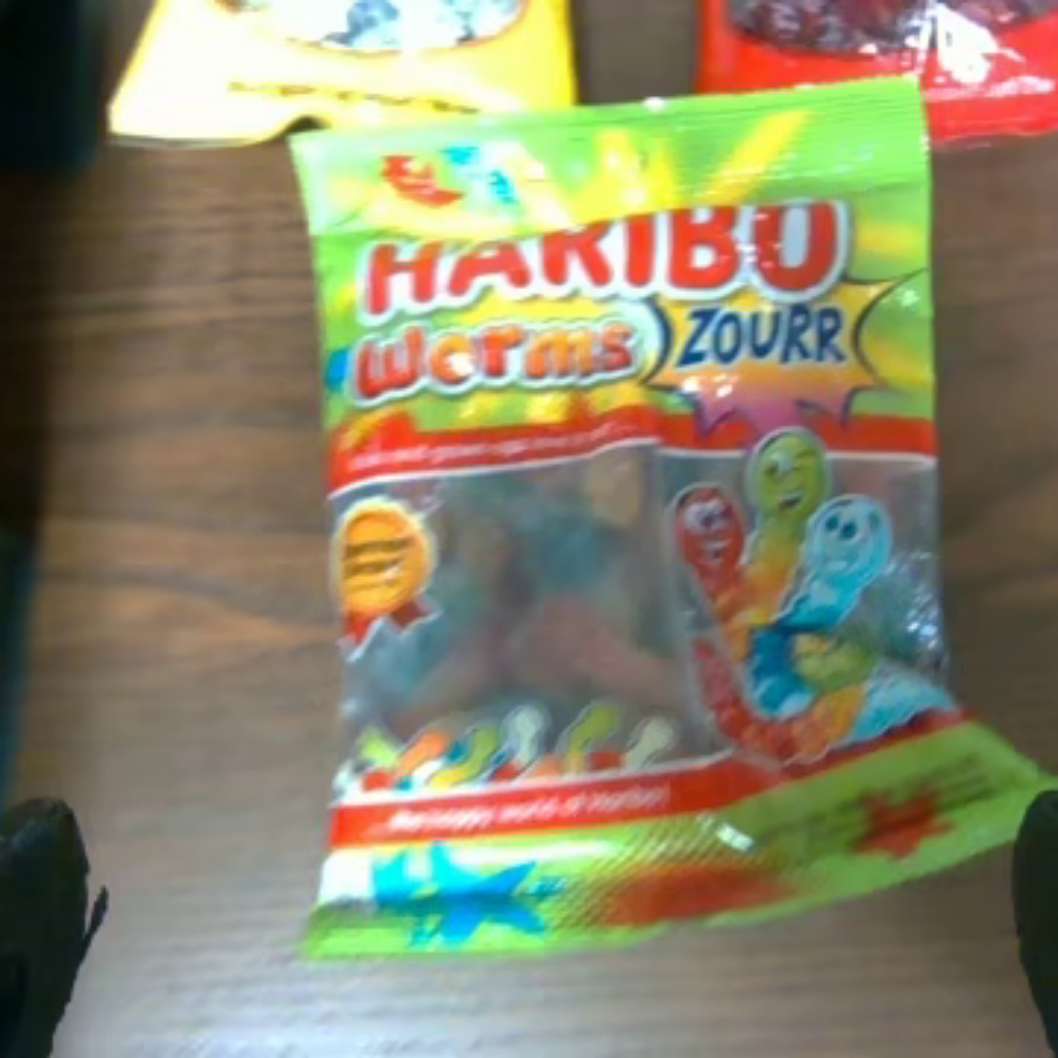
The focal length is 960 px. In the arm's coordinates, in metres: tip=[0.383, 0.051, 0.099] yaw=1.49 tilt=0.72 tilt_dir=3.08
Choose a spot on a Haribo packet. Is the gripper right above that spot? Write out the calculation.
Haribo packet: at (665, 745)
Going straight down, the gripper lands at: (547, 842)
Offset right in the image ≈ 0.023 m
Offset up in the image ≈ 0.018 m
Image right, in the arm's axes = (cos(yaw), sin(yaw)) = (cos(1.49), sin(1.49)) = (0.081, 0.997)
Image up, in the arm's axes = (-sin(yaw), cos(yaw)) = (-0.997, 0.081)
Move = offset right × image right + offset up × image up = 0.023 × (0.081, 0.997) + 0.018 × (-0.997, 0.081) = (-0.016, 0.024) m
Goal = tip + move = (0.383, 0.051) + (-0.016, 0.024) = (0.367, 0.075) m
Length of the move = √((-0.016)² + 0.024²) = 0.029 m
Lined up (within 0.02 m)? 0.029 ≥ 0.02, so no
